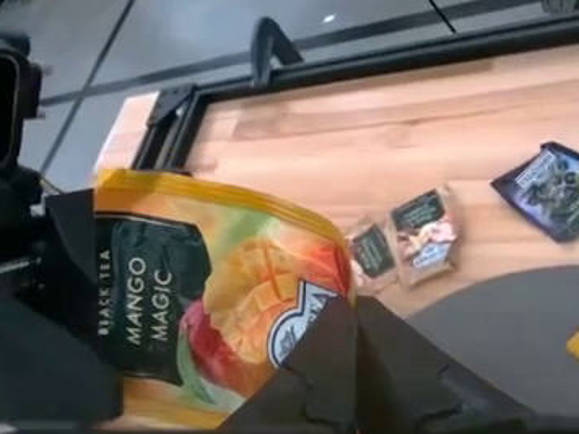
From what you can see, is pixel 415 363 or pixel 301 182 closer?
pixel 415 363

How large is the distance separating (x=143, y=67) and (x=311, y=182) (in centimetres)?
236.6

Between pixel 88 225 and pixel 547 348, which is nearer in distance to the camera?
pixel 88 225

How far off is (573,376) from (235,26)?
7.616 ft

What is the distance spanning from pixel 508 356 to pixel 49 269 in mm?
299

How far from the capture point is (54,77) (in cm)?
318.8

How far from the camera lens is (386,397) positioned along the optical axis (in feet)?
0.24

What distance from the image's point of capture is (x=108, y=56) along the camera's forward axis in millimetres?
2944

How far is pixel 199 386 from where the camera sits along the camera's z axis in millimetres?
122

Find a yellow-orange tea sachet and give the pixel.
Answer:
[192,317]

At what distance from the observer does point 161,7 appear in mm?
2883

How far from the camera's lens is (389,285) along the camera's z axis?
42.7 cm

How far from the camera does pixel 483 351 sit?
36.3cm

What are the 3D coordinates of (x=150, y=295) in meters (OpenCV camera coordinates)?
(-0.033, 0.019, 0.125)

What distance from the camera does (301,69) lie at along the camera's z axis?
0.60 metres

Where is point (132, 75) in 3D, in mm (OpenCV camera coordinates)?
(-790, -711, 2692)

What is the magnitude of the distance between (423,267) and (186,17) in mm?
2578

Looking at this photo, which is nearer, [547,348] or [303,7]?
[547,348]
